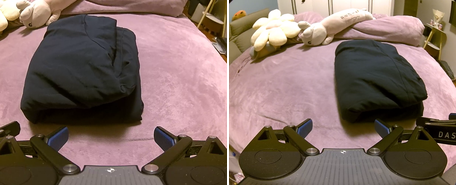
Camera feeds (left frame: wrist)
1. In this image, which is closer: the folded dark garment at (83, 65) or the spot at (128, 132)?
folded dark garment at (83, 65)
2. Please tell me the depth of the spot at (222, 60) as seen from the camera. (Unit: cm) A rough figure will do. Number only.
44
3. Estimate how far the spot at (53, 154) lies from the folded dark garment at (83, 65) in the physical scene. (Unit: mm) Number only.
181
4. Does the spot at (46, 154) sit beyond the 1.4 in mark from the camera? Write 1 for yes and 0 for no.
1
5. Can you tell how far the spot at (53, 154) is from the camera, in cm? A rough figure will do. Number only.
7
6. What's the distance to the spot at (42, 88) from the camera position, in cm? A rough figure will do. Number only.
22
